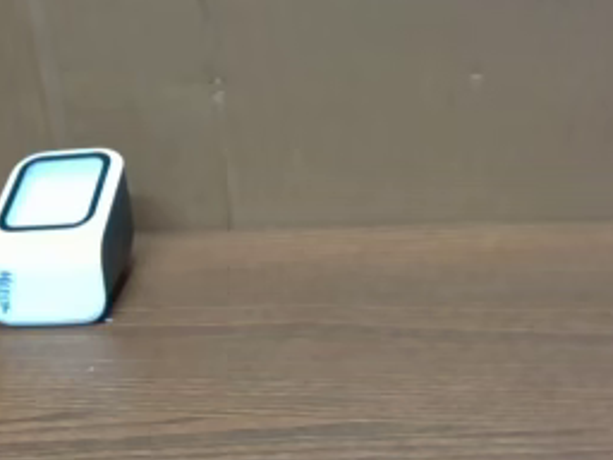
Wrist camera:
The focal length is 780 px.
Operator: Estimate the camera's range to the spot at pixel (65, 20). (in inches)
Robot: 24in
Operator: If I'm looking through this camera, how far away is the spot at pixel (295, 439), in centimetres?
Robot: 40cm
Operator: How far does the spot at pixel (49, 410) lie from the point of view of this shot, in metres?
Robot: 0.43m
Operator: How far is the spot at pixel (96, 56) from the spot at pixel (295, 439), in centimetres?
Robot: 37cm
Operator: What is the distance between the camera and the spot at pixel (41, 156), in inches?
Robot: 23in
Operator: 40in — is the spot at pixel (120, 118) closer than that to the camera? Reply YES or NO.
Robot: YES
